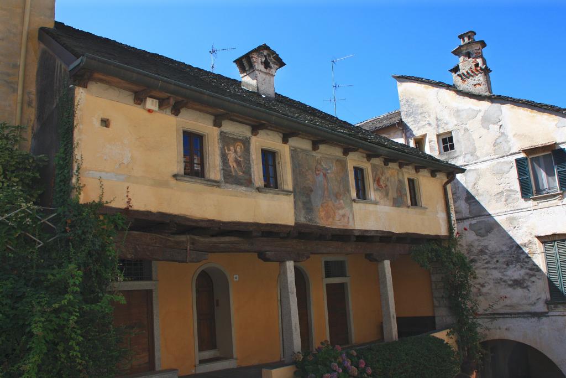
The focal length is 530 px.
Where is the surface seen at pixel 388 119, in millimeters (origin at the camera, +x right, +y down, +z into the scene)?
(4316, -2855, 21562)

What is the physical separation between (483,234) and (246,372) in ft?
31.8

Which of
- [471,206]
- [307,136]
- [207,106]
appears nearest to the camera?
[207,106]

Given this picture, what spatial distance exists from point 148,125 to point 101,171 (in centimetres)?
130

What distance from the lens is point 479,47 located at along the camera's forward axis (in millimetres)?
19469

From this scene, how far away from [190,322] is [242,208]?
3.31 m

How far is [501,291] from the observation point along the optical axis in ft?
54.8

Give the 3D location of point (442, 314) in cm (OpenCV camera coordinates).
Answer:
(478, 375, 1578)

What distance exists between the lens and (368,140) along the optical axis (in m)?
14.6

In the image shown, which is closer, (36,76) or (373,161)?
(36,76)

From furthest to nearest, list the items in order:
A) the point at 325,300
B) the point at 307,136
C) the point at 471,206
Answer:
the point at 471,206 > the point at 325,300 > the point at 307,136

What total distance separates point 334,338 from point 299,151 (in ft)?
21.2

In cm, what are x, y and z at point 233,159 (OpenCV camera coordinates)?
(-99, -60, 1050)

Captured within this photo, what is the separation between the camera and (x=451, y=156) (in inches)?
736

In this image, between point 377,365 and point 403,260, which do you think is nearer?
point 377,365

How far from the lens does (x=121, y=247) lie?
8.45 m

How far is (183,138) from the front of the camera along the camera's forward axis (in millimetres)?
9891

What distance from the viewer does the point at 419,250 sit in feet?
48.6

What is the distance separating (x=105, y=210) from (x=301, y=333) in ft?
26.8

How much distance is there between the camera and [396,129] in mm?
20625

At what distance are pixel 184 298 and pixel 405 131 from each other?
38.6ft

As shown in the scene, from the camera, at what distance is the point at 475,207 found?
58.3 ft

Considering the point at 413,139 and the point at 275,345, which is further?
the point at 413,139
